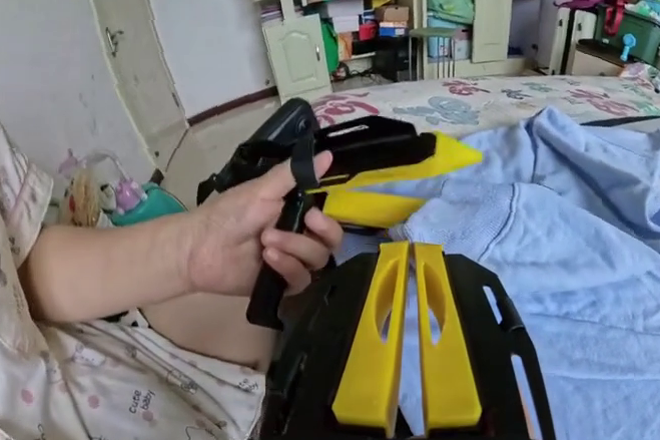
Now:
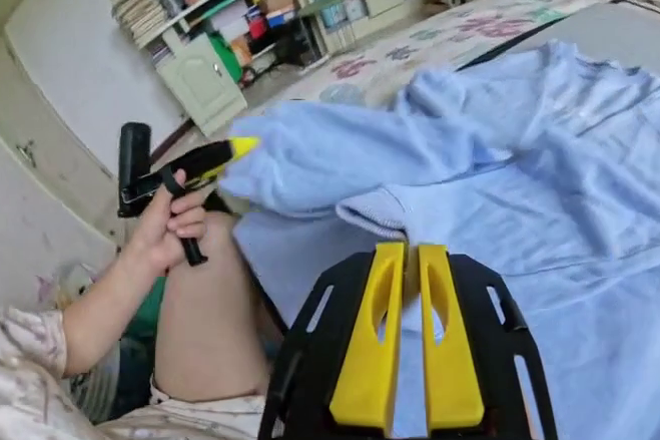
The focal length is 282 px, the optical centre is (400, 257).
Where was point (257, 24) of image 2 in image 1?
[368, 28]
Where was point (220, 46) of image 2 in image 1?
[328, 33]
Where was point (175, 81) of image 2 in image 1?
[275, 46]
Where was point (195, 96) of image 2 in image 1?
[289, 68]
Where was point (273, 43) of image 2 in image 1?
[375, 52]
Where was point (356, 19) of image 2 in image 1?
[458, 59]
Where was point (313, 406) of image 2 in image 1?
on the gripper
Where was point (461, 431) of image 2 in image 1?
on the gripper
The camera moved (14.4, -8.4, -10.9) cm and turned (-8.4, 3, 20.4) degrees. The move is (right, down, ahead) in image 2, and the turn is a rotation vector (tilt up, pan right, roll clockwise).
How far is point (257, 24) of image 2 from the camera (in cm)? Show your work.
Match in image 1: (368, 28)
Lens distortion: too large to triangulate
Estimated depth ≈ 274.3 cm
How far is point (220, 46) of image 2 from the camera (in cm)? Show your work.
Match in image 1: (328, 33)
Lens distortion: too large to triangulate
Estimated depth ≈ 258.6 cm
